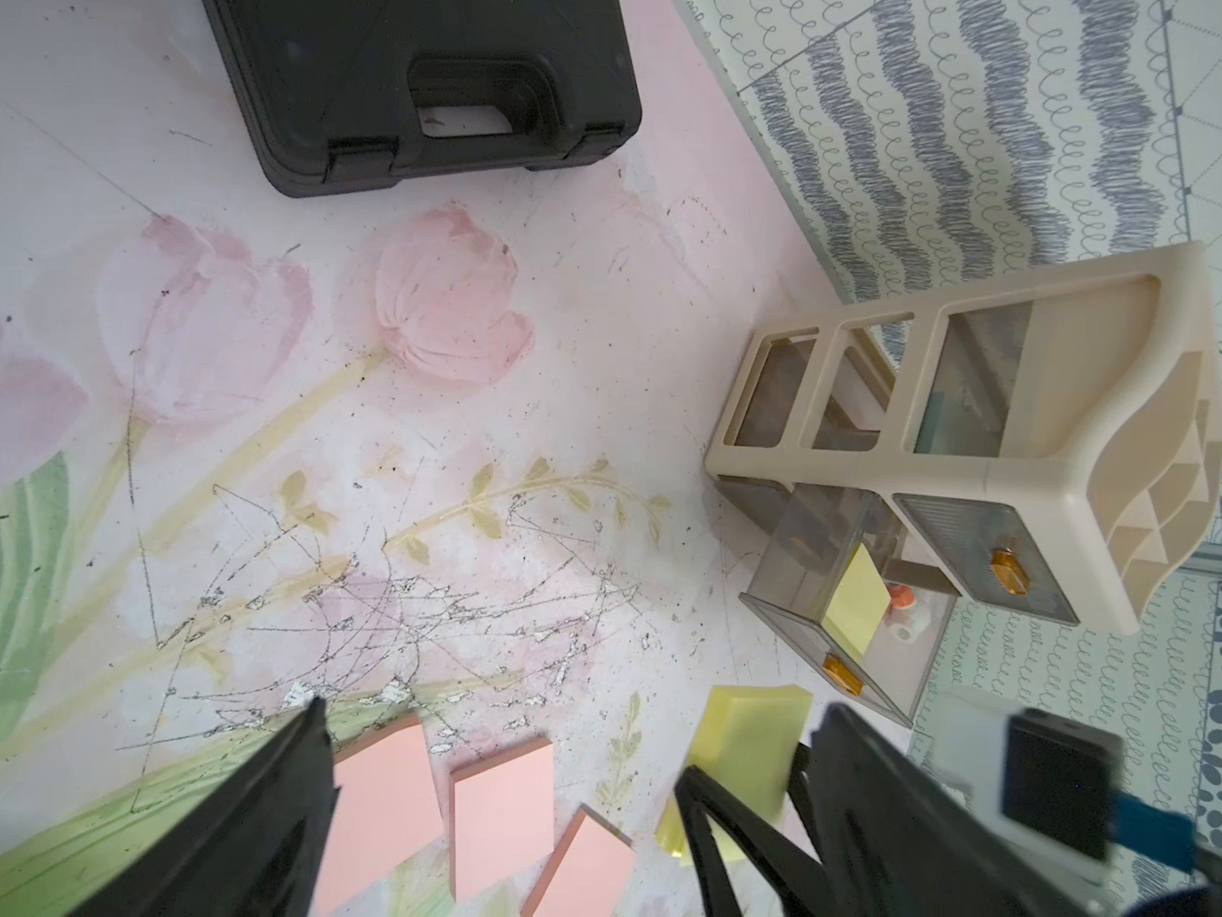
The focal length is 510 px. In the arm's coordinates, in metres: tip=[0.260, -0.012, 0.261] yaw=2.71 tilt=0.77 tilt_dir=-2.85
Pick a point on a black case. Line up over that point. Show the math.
Black case: pixel (337, 68)
Where the gripper would land: (323, 546)
Error right in the picture ≈ -0.007 m, ignoring height (the point only appears right of the landing spot because of the viewpoint)
Error up in the picture ≈ 0.215 m
Picture right, in the arm's axes = (cos(yaw), sin(yaw)) = (cos(2.71), sin(2.71)) = (-0.908, 0.418)
Picture up, in the arm's axes = (-sin(yaw), cos(yaw)) = (-0.418, -0.908)
Move = error right × picture right + error up × picture up = -0.007 × (-0.908, 0.418) + 0.215 × (-0.418, -0.908) = (-0.084, -0.198) m
New position = tip + move = (0.260, -0.012) + (-0.084, -0.198) = (0.176, -0.210) m
Length of the move = √((-0.084)² + (-0.198)²) = 0.215 m
Lined up before the move (within 0.02 m)? 0.215 ≥ 0.02, so no
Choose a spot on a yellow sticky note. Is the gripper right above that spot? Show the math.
Yellow sticky note: pixel (856, 609)
Where the gripper would land: (323, 546)
Error right in the picture ≈ 0.380 m
Error up in the picture ≈ -0.073 m
Picture right, in the arm's axes = (cos(yaw), sin(yaw)) = (cos(2.71), sin(2.71)) = (-0.908, 0.418)
Picture up, in the arm's axes = (-sin(yaw), cos(yaw)) = (-0.418, -0.908)
Move = error right × picture right + error up × picture up = 0.380 × (-0.908, 0.418) + (-0.073) × (-0.418, -0.908) = (-0.315, 0.225) m
New position = tip + move = (0.260, -0.012) + (-0.315, 0.225) = (-0.055, 0.213) m
Length of the move = √((-0.315)² + 0.225²) = 0.387 m
Lined up (within 0.02 m)? 0.387 ≥ 0.02, so no
